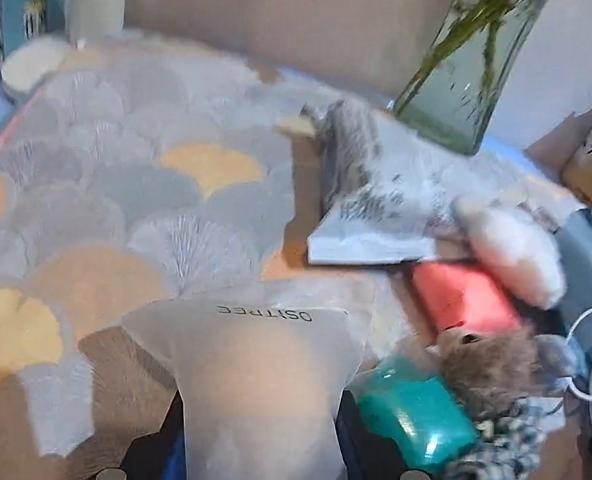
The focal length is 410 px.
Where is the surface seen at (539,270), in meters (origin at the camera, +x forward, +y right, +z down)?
(0.175, 0.120, 0.011)

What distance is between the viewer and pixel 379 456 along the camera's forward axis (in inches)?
3.30

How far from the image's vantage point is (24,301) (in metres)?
0.132

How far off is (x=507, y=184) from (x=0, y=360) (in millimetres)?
382

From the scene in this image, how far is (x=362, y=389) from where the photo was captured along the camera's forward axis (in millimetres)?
132

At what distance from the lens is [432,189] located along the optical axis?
188mm

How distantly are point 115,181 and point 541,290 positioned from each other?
220 mm

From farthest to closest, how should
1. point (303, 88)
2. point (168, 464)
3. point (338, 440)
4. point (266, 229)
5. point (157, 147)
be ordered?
point (303, 88) > point (157, 147) > point (266, 229) > point (338, 440) > point (168, 464)

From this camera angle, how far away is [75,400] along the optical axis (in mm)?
115

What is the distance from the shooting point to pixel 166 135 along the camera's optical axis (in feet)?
0.759

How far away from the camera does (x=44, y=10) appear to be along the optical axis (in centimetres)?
29.4

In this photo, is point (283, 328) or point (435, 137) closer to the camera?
point (283, 328)

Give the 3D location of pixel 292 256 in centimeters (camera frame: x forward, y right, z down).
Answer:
(19.2, -0.2, 0.8)

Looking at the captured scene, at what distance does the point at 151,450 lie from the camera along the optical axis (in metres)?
0.080

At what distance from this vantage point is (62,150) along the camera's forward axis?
19.7cm

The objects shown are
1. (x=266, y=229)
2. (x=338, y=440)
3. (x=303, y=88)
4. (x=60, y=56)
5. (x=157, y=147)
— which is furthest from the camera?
(x=303, y=88)

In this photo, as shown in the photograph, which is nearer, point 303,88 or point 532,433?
point 532,433

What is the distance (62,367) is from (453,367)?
0.143 metres

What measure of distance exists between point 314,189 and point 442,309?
100 mm

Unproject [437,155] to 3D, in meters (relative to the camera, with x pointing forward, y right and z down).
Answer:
(0.324, 0.118, -0.073)

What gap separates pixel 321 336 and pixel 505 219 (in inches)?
4.80

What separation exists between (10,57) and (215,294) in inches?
11.58

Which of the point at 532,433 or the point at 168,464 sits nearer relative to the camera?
the point at 168,464
